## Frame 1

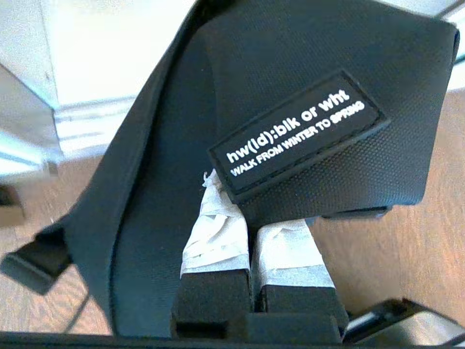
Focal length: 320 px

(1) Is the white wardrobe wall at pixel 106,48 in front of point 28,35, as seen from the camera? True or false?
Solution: False.
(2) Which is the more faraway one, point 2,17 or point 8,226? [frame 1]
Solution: Point 8,226.
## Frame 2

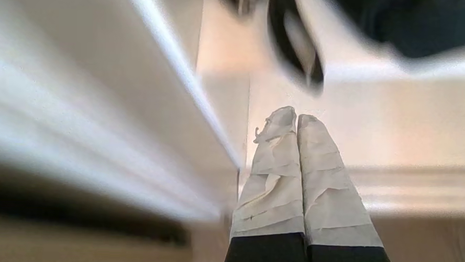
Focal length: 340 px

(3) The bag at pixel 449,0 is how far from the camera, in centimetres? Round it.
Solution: About 29 centimeters.
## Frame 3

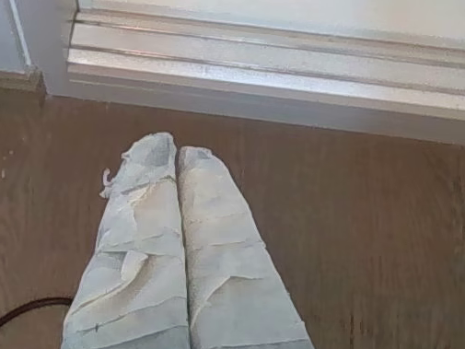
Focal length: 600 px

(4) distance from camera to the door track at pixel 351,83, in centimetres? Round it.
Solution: About 80 centimeters.
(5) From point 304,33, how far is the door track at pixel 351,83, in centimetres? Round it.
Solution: About 9 centimeters.
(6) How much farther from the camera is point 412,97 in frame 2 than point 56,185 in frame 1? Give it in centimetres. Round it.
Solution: 13 centimeters.
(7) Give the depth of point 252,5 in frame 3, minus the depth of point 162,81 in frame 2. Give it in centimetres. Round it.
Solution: 44 centimeters.
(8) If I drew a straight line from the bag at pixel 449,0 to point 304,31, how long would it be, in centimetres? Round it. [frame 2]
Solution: About 15 centimeters.
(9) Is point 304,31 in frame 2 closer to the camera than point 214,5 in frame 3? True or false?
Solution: True.
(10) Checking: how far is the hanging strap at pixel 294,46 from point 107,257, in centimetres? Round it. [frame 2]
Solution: About 37 centimeters.
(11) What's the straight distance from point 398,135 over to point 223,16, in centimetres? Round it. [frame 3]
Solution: About 28 centimeters.
